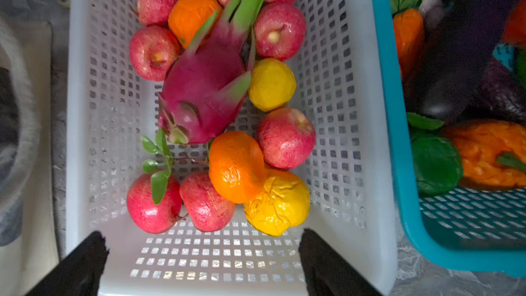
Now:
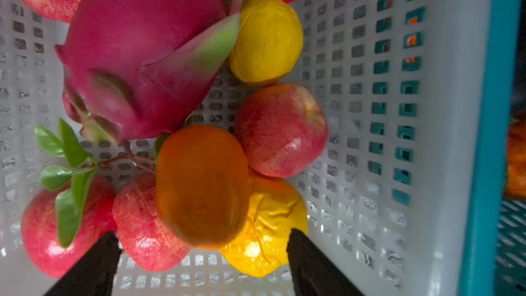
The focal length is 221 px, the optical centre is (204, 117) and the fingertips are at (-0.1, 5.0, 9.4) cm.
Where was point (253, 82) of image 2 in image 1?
[265, 108]
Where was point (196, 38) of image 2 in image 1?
[230, 83]
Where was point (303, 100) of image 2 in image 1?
[296, 116]
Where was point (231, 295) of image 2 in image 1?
[258, 249]
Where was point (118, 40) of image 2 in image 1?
[191, 86]
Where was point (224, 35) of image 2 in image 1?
[244, 80]
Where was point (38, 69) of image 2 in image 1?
[136, 107]
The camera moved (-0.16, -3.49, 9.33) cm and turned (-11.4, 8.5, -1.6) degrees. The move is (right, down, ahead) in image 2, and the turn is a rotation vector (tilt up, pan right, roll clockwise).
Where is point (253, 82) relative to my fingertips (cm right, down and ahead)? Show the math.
In image 1: (265, 108)
Lens distortion: small
Corrected for the turn = (265, 108) rotated by (11.4, -8.5, 1.6) degrees = (233, 65)
Parallax in x = 233 − 253 = -20 px
Pixels from centre = 233 − 204 = 29 px
Depth = (focal length × move right − pixels from centre × move ahead) ÷ parallax = (221 × (-0.16) − 29 × 9.33) ÷ (-20) = (-35.36 − 270.57) ÷ (-20) = -305.93 ÷ (-20) = 15.3 cm
Right of the camera = (x − centre x) × depth ÷ focal length = (253 − 204) × 15.3 ÷ 221 = 3.4 cm
Down from the camera = (y − centre y) × depth ÷ focal length = (82 − 117) × 15.3 ÷ 221 = -2.4 cm
From the fingertips = (right, down, depth) − fingertips = (3.4, -2.4, 15.3) − (-0.1, 5.0, 9.4) = (3.5, -7.4, 5.9) cm
Between the fingers? no
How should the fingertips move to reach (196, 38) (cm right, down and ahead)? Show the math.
In image 1: (230, 83)
Lens distortion: small
Corrected for the turn = (230, 83) rotated by (11.4, -8.5, 1.6) degrees = (199, 37)
Parallax in x = 199 − 196 = 3 px, too small to triangulate
Depth by eye ≈ 9.7 cm
Right of the camera ≈ -0.3 cm
Down from the camera ≈ -3.3 cm
From the fingertips = (right, down, depth) − fingertips = (-0.3, -3.3, 9.7) − (-0.1, 5.0, 9.4) = (-0.2, -8.3, 0.3) cm
Between the fingers? no
